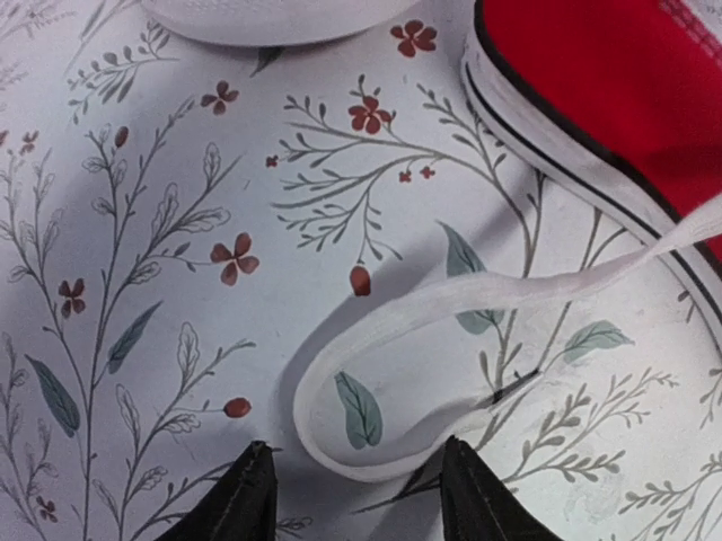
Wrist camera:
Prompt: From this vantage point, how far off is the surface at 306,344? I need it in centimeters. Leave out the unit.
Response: 10.1

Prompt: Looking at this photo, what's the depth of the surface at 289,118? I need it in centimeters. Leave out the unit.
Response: 11.0

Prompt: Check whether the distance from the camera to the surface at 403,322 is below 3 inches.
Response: nope

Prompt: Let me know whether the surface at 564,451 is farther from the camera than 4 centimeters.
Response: yep

